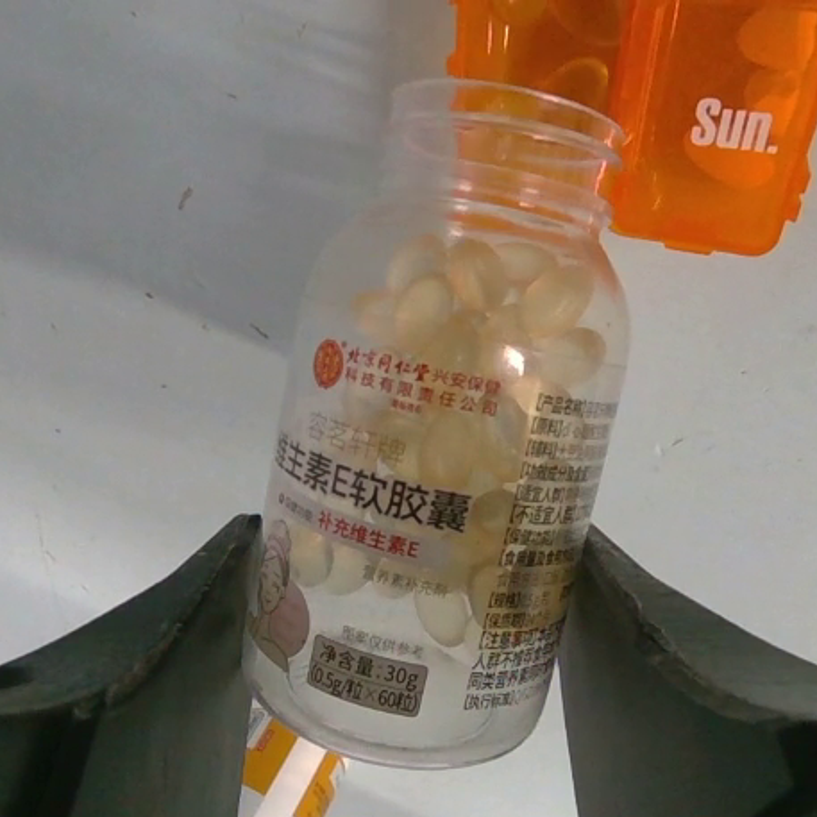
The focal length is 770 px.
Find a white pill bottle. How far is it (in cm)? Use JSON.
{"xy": [462, 329], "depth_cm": 9.8}
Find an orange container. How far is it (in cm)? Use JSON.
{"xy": [708, 72], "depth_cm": 11.1}
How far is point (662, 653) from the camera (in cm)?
8.0
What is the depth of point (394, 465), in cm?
9.9
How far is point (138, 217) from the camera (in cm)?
19.5
